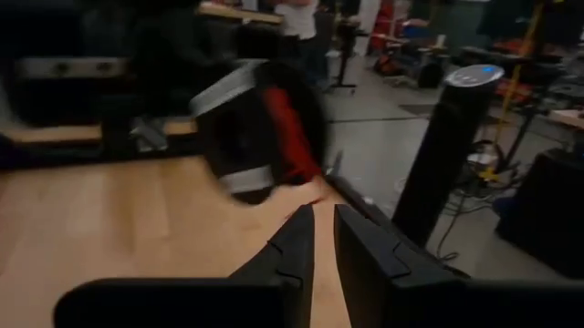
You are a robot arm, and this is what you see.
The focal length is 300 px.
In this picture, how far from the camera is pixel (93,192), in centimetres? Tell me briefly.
In this image, the depth of pixel (93,192) is roughly 47 cm.
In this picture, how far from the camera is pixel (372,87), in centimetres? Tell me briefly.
In this image, the depth of pixel (372,87) is roughly 511 cm.
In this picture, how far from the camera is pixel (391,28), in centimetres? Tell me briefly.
In this image, the depth of pixel (391,28) is roughly 518 cm.
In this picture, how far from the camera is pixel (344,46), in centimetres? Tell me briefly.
In this image, the depth of pixel (344,46) is roughly 387 cm.
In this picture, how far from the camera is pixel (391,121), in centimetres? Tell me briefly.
In this image, the depth of pixel (391,121) is roughly 362 cm.
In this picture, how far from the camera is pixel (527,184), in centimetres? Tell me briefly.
In this image, the depth of pixel (527,184) is roughly 164 cm.
